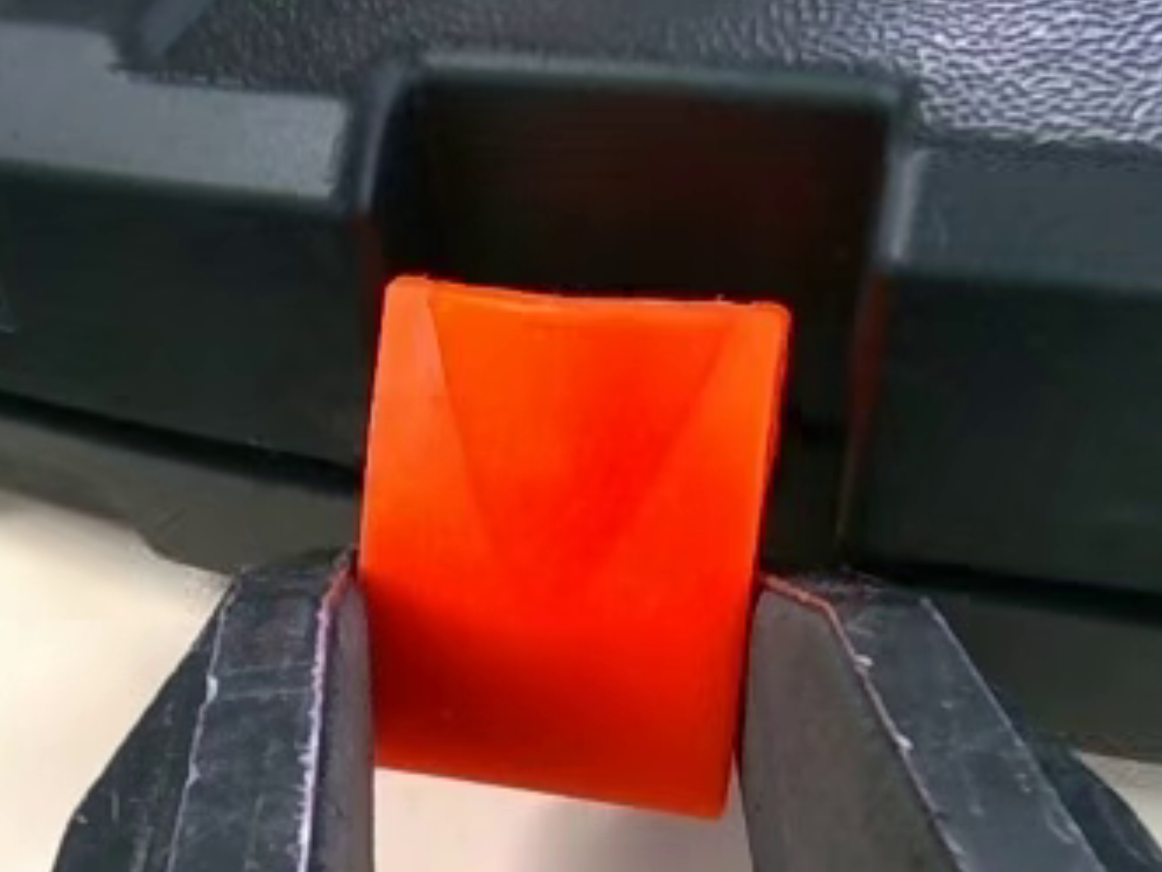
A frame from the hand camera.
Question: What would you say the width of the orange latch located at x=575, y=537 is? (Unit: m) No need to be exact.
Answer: 0.03 meters.

